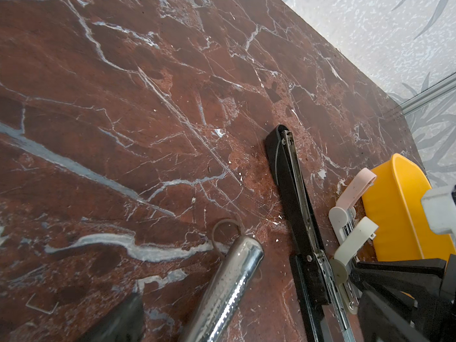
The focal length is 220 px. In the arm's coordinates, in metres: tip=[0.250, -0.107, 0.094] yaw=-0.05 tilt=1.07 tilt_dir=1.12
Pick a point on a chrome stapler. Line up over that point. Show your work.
Chrome stapler: pixel (226, 289)
Where the gripper would land: (177, 305)
Error right in the image ≈ 0.023 m
Error up in the image ≈ 0.009 m
Image right, in the arm's axes = (cos(yaw), sin(yaw)) = (cos(-0.05), sin(-0.05)) = (0.999, -0.050)
Image up, in the arm's axes = (-sin(yaw), cos(yaw)) = (0.050, 0.999)
Move = error right × image right + error up × image up = 0.023 × (0.999, -0.050) + 0.009 × (0.050, 0.999) = (0.023, 0.008) m
Goal = tip + move = (0.250, -0.107) + (0.023, 0.008) = (0.273, -0.099) m
Length of the move = √(0.023² + 0.008²) = 0.024 m
Lined up before moving (within 0.02 m)? 0.024 ≥ 0.02, so no
